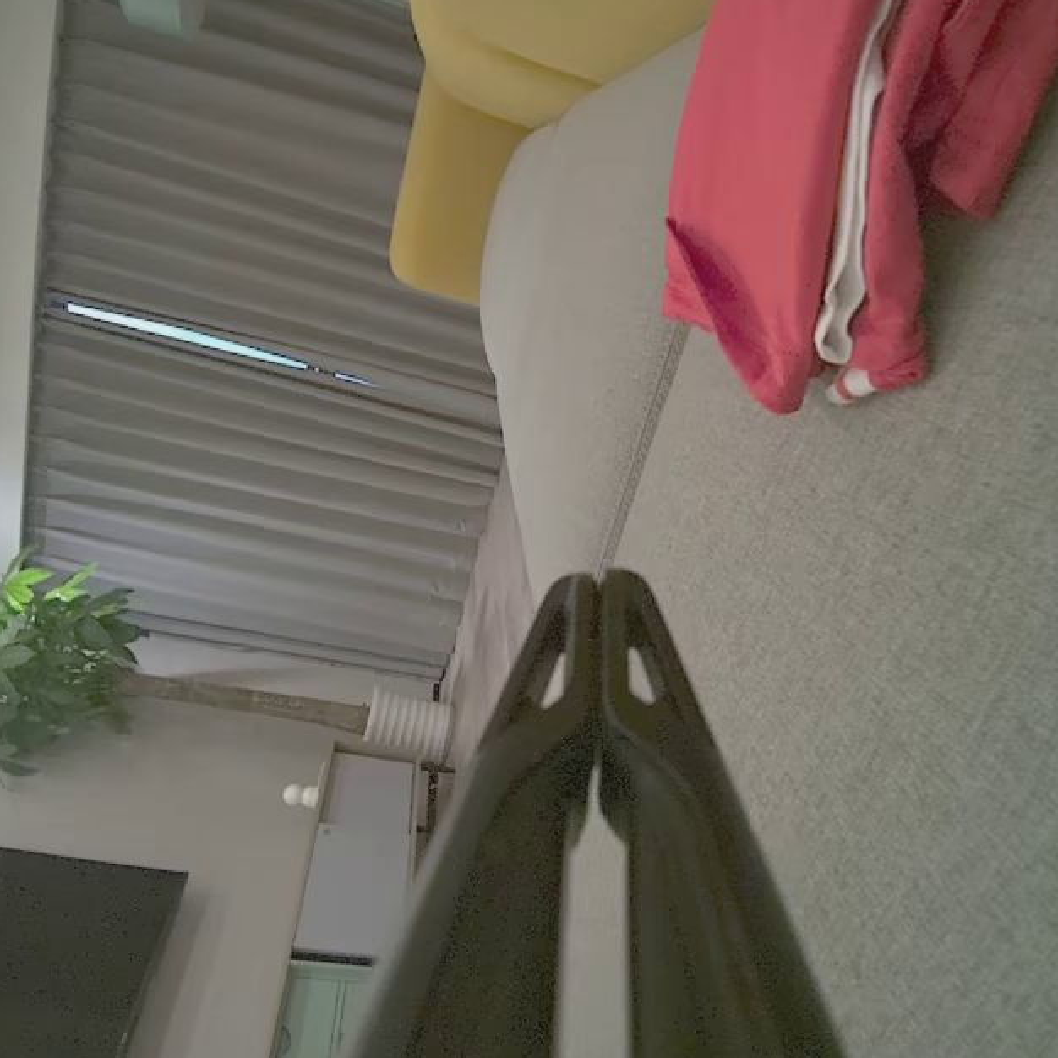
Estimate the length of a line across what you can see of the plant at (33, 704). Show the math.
Actual span ≈ 70.2 cm
Edge pixels: (21, 775), (54, 587)
Apparent span = sqrt((54 - 21)^2 + (775 - 587)^2) = 191 px
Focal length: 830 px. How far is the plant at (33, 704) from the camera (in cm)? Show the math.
Distance from the camera = focal length * actual span / apparent span = 830 * 70.2 / 191 = 305.1 cm
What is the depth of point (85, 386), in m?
3.49
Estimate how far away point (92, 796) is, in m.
2.99
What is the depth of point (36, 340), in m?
3.39
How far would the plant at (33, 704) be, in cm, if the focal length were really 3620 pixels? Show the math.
Distance from the camera = focal length * actual span / apparent span = 3620 * 70.2 / 191 = 1330.5 cm
